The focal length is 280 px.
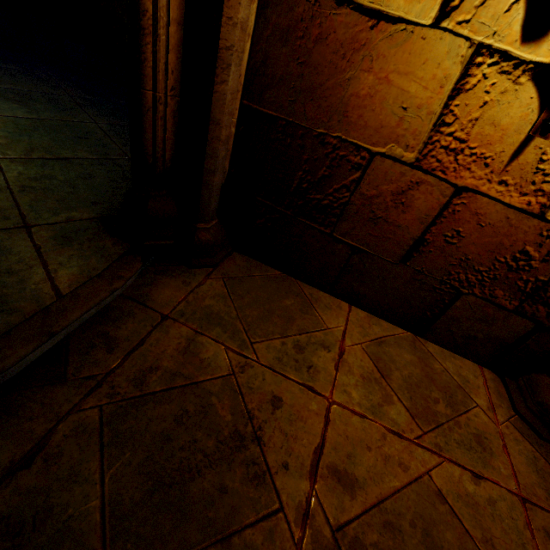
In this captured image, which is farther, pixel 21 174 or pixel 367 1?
pixel 21 174

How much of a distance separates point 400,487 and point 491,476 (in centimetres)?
62

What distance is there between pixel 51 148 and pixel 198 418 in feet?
10.3

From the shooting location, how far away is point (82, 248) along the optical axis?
75.0 inches

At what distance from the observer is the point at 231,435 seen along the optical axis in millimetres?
1348

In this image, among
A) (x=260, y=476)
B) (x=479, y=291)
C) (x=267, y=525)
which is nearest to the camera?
(x=267, y=525)

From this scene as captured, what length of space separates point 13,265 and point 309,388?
6.33ft

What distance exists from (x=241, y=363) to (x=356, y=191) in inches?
53.2

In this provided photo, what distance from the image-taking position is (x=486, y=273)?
1.86 m

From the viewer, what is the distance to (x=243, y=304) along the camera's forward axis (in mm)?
2023

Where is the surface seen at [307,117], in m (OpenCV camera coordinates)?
(0.20, -0.99, 1.73)

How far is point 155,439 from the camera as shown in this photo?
1247 mm

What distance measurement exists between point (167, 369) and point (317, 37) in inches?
78.7

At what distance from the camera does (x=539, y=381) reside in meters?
1.99

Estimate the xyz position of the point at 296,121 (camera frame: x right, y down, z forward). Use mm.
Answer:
(141, -986, 1768)

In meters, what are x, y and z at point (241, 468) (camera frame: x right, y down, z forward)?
(-0.15, 0.88, 1.26)

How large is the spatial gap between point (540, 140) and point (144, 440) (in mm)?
2438

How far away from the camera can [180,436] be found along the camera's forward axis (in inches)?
50.6

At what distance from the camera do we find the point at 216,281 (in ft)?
6.98

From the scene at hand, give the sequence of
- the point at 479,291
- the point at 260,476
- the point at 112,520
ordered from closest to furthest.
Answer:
the point at 112,520
the point at 260,476
the point at 479,291

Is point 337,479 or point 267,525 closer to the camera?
point 267,525

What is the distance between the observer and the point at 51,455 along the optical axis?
1110 millimetres

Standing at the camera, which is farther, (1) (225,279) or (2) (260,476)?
(1) (225,279)
